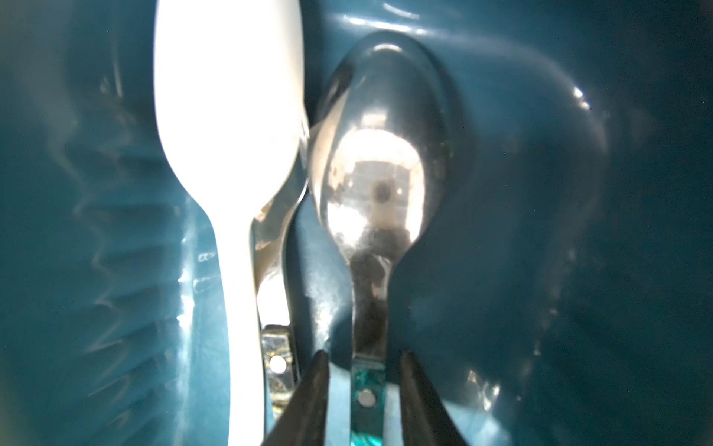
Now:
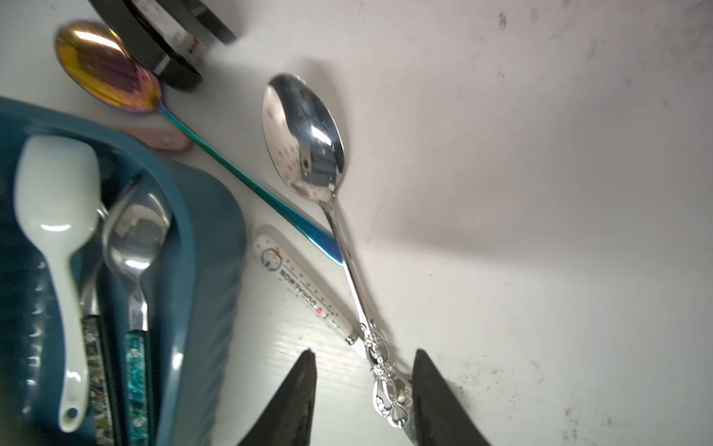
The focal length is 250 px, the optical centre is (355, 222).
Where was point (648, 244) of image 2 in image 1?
out of view
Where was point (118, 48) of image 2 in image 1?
out of view
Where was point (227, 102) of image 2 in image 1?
out of view
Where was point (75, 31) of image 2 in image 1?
out of view
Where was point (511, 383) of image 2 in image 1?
out of view
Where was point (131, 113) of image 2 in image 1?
out of view
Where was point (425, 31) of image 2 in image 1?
out of view
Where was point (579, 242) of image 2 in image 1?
out of view
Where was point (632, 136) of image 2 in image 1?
out of view
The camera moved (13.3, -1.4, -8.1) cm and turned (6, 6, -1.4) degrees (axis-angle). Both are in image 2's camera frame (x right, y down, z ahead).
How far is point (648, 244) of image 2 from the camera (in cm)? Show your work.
Same point in image 1: out of view, so can't triangulate
Depth by eye: about 15.1 cm
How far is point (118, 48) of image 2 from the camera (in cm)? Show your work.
Same point in image 1: out of view, so can't triangulate
Depth by eye: about 14.9 cm
